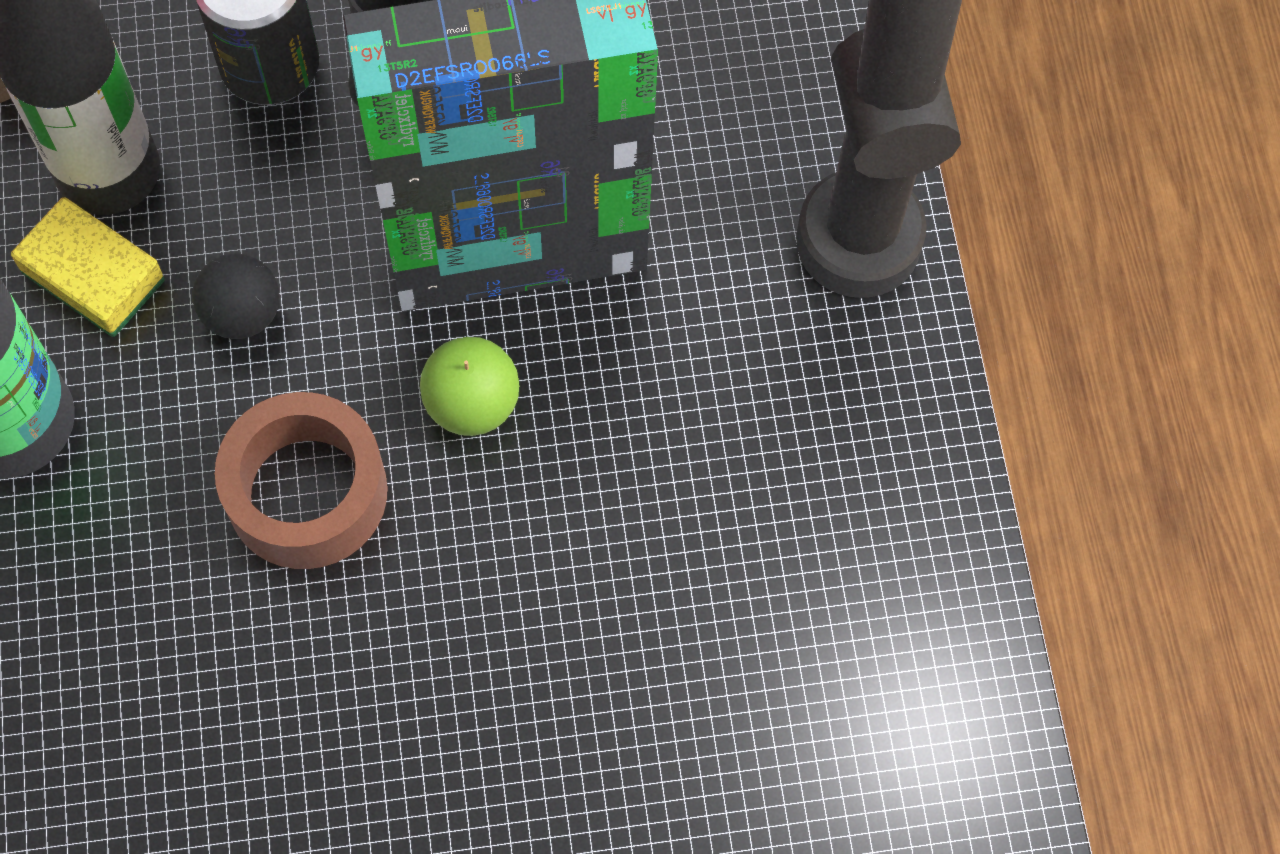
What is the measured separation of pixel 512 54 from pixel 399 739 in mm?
452

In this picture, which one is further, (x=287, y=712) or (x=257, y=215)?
(x=257, y=215)

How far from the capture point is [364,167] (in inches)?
59.08

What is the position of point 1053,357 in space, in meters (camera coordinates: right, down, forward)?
(0.481, -0.081, 2.408)

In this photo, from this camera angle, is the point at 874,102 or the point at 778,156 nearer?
the point at 874,102

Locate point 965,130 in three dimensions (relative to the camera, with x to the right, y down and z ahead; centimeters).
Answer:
(39.5, -36.0, 251.6)

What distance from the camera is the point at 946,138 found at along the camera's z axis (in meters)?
1.279

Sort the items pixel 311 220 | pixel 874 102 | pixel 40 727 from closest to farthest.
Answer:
pixel 874 102, pixel 40 727, pixel 311 220

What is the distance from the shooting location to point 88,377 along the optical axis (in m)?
1.436

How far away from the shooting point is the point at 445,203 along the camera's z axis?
1323mm

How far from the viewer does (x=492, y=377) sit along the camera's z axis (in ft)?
4.525

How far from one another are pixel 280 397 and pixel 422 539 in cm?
13.4

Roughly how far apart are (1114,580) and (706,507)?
102.8 centimetres

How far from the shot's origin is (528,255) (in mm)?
1415

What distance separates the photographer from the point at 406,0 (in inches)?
59.86

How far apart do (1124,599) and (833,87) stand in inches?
38.25

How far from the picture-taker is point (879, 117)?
4.145 ft

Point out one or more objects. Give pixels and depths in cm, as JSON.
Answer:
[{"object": "box", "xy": [507, 141], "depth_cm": 126.6}, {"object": "sponge", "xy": [88, 266], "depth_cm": 143.3}]
